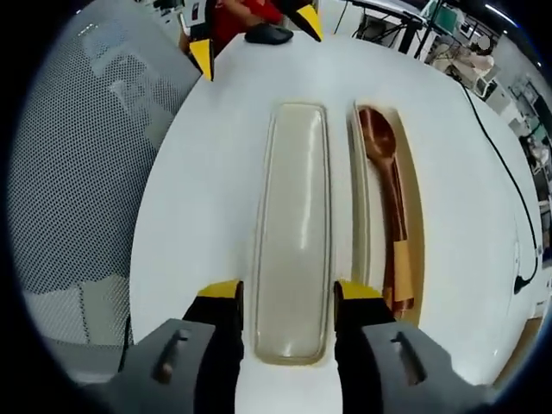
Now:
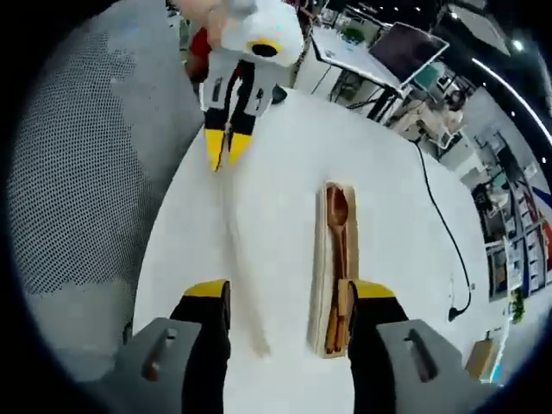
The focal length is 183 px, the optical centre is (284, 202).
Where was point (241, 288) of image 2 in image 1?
[241, 261]
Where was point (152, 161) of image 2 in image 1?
[140, 127]
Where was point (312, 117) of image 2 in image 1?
[329, 49]
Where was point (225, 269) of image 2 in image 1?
[220, 235]
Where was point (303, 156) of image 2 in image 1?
[323, 83]
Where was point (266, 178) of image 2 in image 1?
[276, 110]
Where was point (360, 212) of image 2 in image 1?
[412, 145]
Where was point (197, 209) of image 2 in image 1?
[189, 163]
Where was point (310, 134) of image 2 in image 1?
[328, 63]
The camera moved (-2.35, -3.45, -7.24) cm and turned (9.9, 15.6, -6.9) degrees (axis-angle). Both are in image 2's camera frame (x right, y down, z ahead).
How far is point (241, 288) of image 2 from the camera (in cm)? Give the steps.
Match in image 1: (241, 261)
Lens distortion: too large to triangulate
Depth by eye ≈ 17.8 cm
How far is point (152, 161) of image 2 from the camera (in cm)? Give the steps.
Match in image 1: (140, 127)
Lens distortion: too large to triangulate
Depth by eye ≈ 18.8 cm
